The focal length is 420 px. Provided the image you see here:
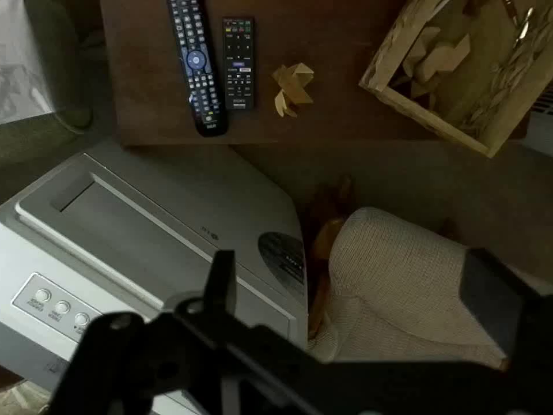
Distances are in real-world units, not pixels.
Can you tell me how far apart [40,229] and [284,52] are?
416mm

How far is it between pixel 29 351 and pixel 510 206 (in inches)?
54.73

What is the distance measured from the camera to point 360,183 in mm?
1377

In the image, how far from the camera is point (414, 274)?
0.92 metres

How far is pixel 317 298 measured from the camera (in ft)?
3.04

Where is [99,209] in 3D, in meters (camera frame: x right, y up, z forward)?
(-0.237, -0.003, 0.563)

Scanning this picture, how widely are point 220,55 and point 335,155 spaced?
2.526 ft

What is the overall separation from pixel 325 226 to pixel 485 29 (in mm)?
534

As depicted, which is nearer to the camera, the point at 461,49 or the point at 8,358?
the point at 8,358

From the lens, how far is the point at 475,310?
15.1 cm

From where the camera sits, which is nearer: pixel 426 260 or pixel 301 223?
pixel 426 260

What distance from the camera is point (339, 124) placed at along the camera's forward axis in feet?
2.23

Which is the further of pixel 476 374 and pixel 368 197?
pixel 368 197

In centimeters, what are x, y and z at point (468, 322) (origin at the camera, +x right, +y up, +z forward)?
(42.5, -25.6, 94.3)

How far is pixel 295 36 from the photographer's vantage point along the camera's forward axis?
25.01 inches

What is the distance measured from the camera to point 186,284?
57.7cm

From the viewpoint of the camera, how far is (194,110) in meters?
0.66

